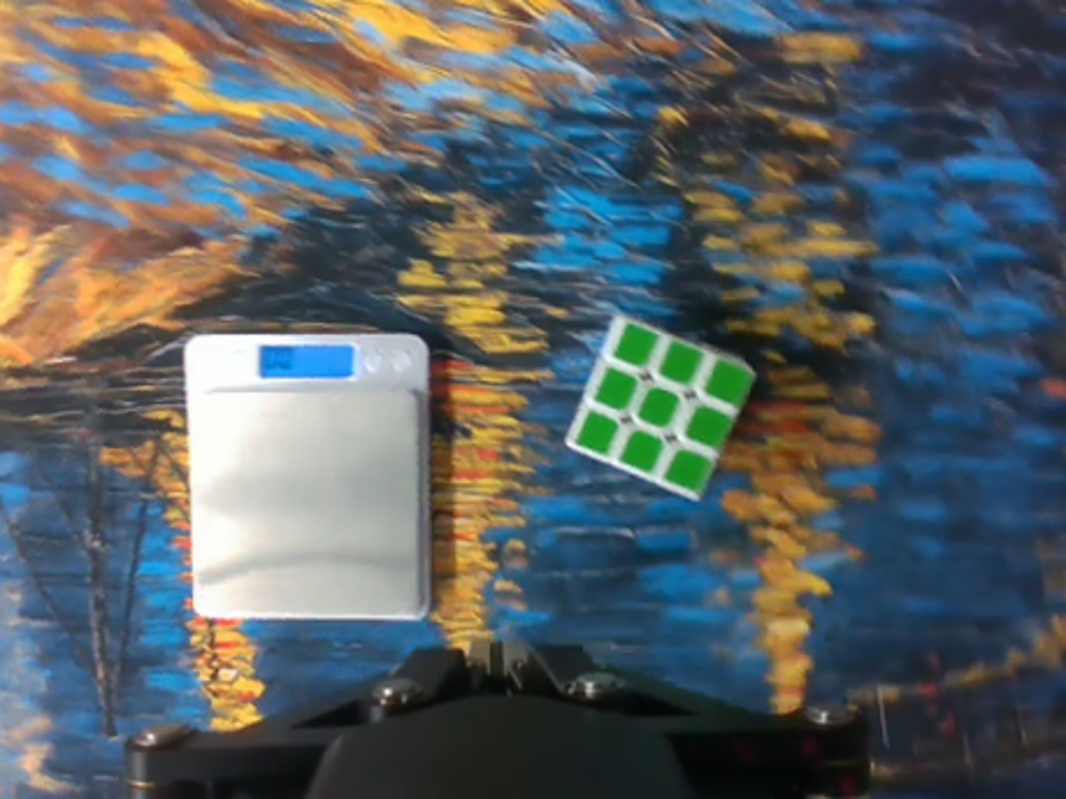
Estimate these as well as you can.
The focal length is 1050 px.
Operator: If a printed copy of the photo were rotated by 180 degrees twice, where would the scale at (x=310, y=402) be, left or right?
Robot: left
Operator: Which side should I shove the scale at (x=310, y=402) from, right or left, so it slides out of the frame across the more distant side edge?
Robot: left
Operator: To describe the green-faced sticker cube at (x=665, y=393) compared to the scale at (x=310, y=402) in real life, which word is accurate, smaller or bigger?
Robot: smaller
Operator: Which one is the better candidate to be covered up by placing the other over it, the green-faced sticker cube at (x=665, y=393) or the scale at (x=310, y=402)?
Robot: the green-faced sticker cube
